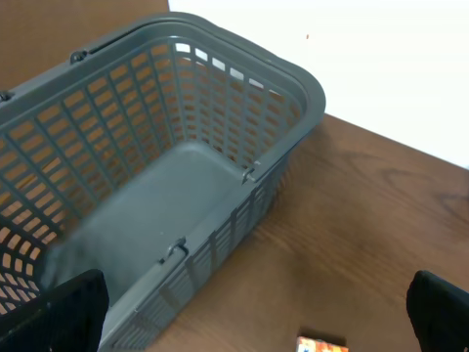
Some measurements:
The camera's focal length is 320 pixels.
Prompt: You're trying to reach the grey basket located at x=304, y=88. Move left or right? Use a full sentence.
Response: Relative to the end effector, the grey basket located at x=304, y=88 falls on the right.

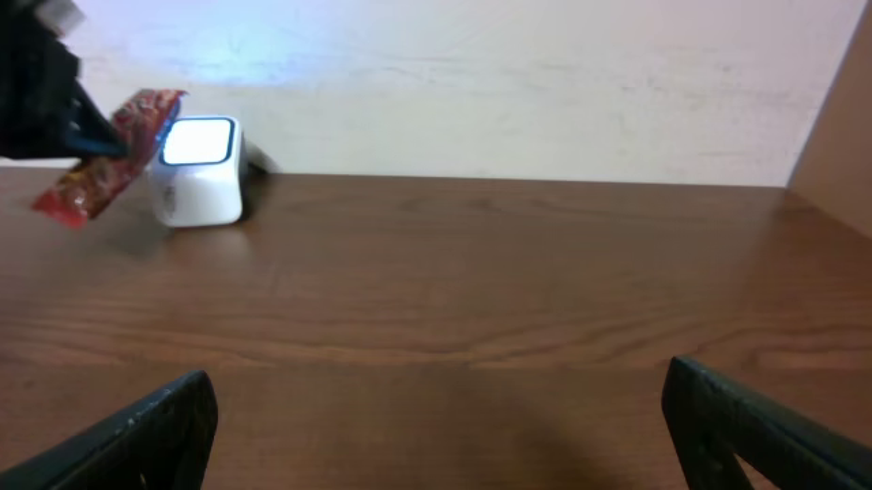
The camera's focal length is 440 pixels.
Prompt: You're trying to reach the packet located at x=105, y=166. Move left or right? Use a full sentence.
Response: Relative to the end effector, the packet located at x=105, y=166 falls on the left.

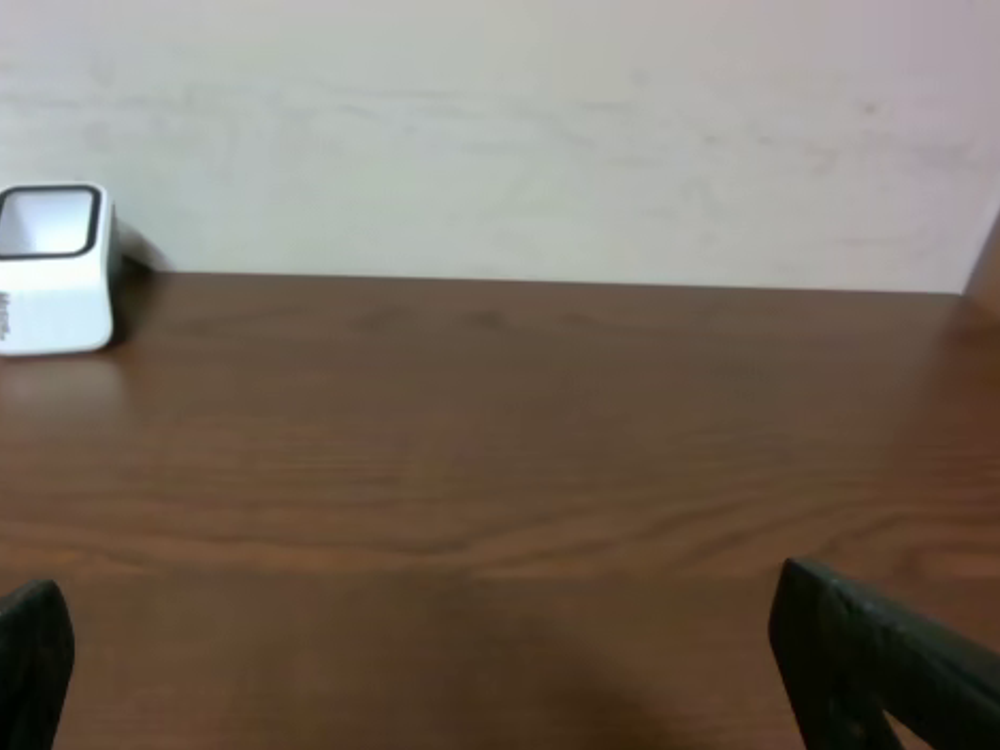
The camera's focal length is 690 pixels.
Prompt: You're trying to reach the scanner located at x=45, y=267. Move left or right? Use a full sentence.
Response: Relative to the end effector, the scanner located at x=45, y=267 falls on the left.

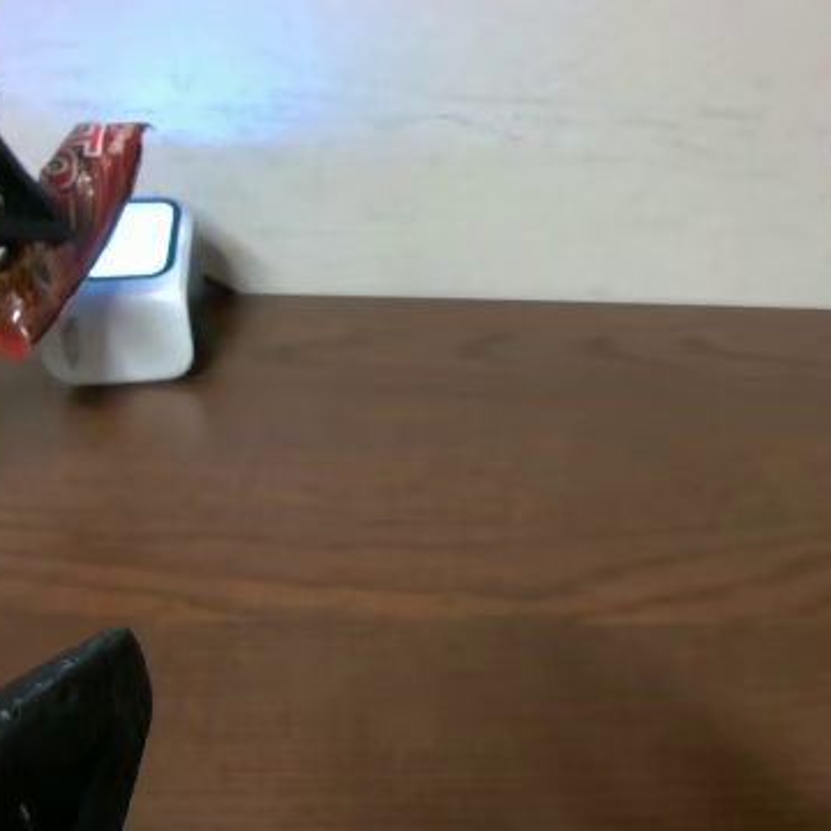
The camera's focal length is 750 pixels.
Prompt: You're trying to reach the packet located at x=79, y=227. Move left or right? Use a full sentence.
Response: Relative to the end effector, the packet located at x=79, y=227 falls on the left.

